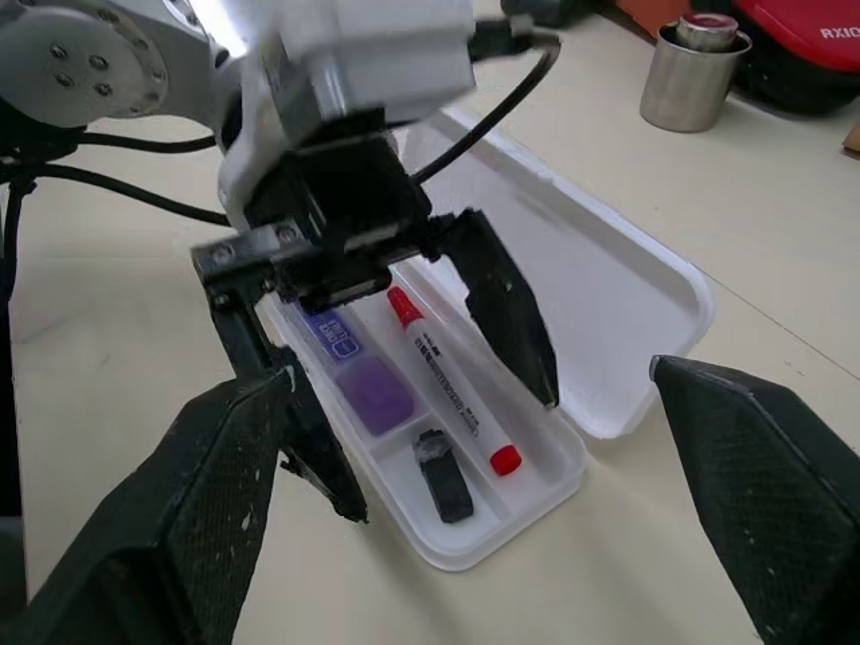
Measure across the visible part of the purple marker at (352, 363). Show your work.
Actual span ≈ 2.3 cm
Endpoints: (333, 377), (369, 351)
Apparent span = √((369 − 333)² + (377 − 351)²) = 44 px
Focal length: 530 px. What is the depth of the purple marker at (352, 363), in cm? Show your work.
Depth = focal length × actual span ÷ apparent span = 530 × 2.3 ÷ 44 = 27.7 cm
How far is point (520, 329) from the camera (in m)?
0.181
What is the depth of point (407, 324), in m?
0.297
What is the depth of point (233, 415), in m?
0.075
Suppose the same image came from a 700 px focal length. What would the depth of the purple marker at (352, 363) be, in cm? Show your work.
Depth = focal length × actual span ÷ apparent span = 700 × 2.3 ÷ 44 = 36.6 cm
